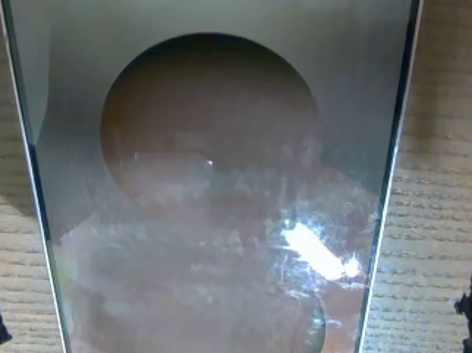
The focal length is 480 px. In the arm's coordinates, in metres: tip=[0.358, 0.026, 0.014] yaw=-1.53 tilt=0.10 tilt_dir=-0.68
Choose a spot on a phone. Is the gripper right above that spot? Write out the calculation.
Phone: at (210, 141)
Spot straight below the gripper: (235, 245)
Offset right in the picture ≈ -0.006 m
Offset up in the picture ≈ 0.027 m
Picture right, in the arm's axes = (cos(yaw), sin(yaw)) = (cos(-1.53), sin(-1.53)) = (0.041, -0.999)
Picture up, in the arm's axes = (-sin(yaw), cos(yaw)) = (0.999, 0.041)
Move = offset right × picture right + offset up × picture up = -0.006 × (0.041, -0.999) + 0.027 × (0.999, 0.041) = (0.027, 0.007) m
Goal = tip + move = (0.358, 0.026) + (0.027, 0.007) = (0.385, 0.033) m
Distance to move = √(0.027² + 0.007²) = 0.028 m
Lined up (within 0.02 m)? 0.028 ≥ 0.02, so no
